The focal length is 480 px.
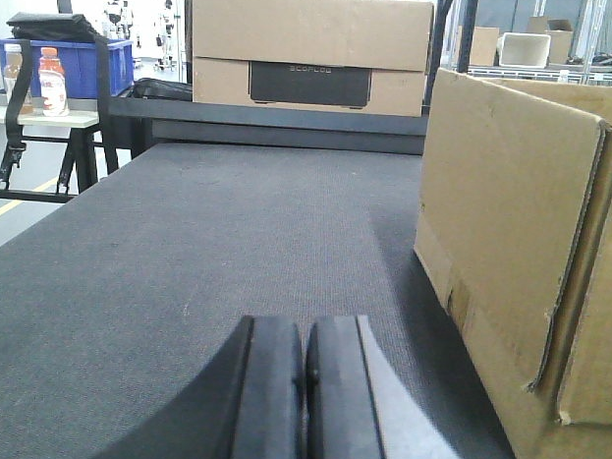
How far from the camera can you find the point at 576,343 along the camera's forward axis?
0.790 ft

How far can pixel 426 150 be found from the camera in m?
0.50

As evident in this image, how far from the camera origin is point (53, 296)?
1.404 ft

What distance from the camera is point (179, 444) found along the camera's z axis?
2.62 inches

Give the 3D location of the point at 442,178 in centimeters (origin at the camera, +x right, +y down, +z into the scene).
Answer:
(12.5, -4.7, 44.4)

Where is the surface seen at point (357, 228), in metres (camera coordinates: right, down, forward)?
(0.064, -0.001, 0.608)

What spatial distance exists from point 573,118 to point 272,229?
15.77 inches

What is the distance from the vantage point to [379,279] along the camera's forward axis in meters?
0.49

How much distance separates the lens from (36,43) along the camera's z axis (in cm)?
126.2

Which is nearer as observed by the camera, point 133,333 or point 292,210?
point 133,333

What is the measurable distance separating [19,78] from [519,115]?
1337 mm

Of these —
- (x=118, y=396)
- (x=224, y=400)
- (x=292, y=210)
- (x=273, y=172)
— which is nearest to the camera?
(x=224, y=400)

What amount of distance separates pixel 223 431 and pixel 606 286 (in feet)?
0.72

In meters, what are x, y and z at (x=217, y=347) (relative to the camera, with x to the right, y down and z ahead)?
(-0.067, 0.090, 0.372)

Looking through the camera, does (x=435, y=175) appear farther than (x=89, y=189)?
No

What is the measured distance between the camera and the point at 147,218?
60.5 cm

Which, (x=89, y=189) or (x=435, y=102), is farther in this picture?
(x=89, y=189)

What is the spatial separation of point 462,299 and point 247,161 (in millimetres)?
562

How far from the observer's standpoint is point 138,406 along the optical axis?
31.3cm

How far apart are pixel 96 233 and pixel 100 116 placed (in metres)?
0.78

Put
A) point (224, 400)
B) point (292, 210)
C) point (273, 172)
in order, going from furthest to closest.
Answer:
point (273, 172)
point (292, 210)
point (224, 400)

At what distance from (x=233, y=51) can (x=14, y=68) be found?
734 mm

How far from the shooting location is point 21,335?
1.229 feet
